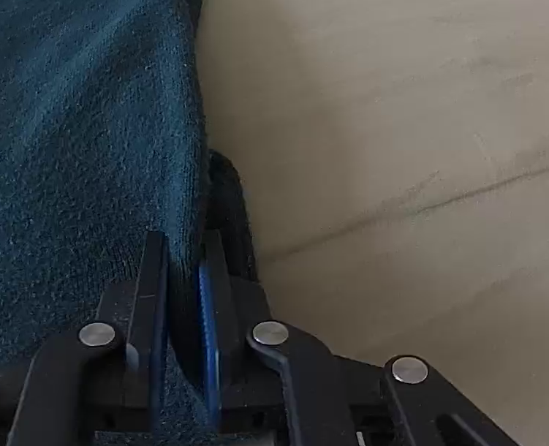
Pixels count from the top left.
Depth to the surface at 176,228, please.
13.1 cm.
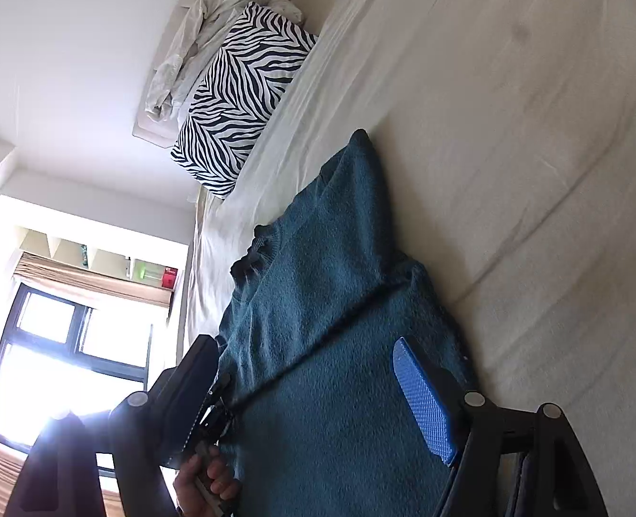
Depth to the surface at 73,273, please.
208.8 cm.
